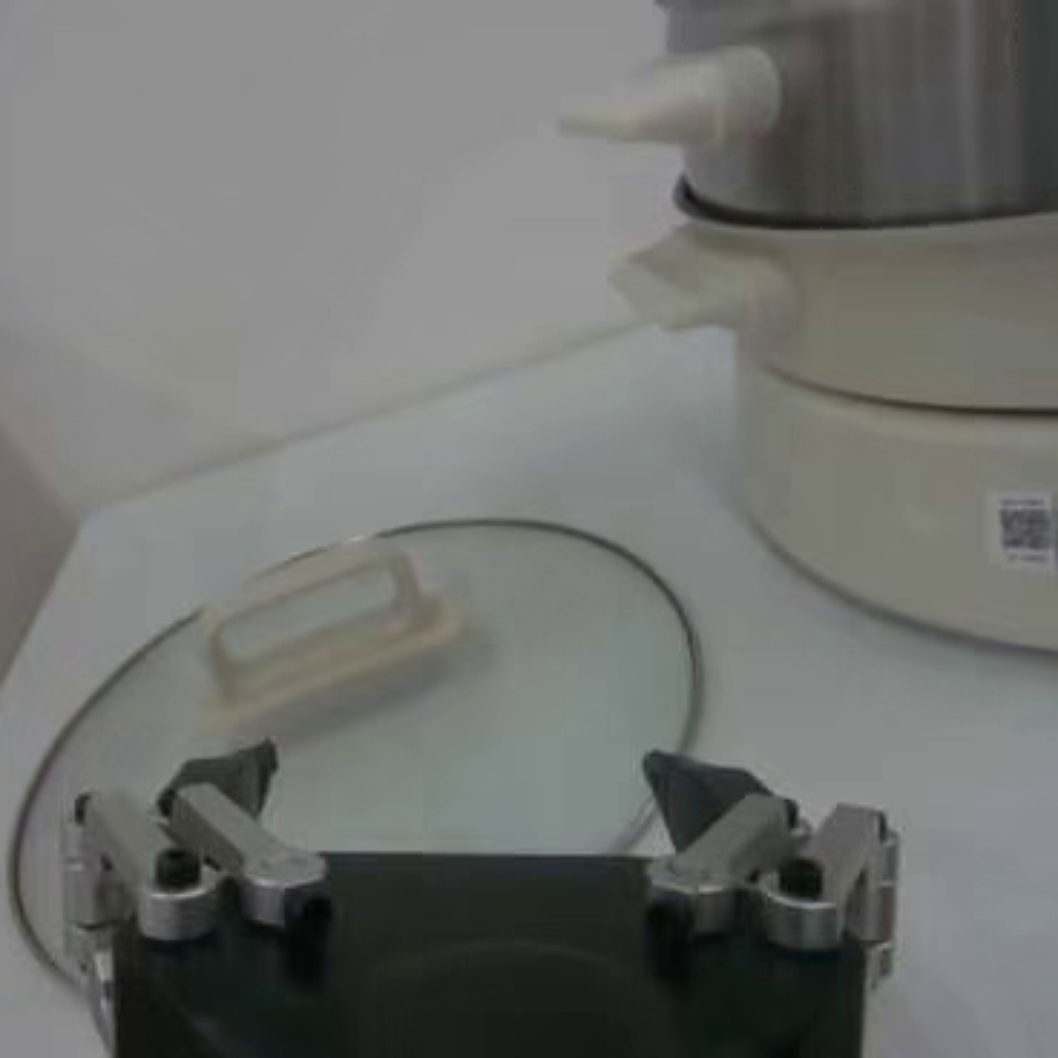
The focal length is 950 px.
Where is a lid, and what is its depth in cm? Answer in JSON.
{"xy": [458, 662], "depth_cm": 39.0}
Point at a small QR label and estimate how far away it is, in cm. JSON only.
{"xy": [1027, 539], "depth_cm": 27.5}
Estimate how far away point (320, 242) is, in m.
0.630
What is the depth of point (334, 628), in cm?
37.0
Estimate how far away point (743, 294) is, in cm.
29.5
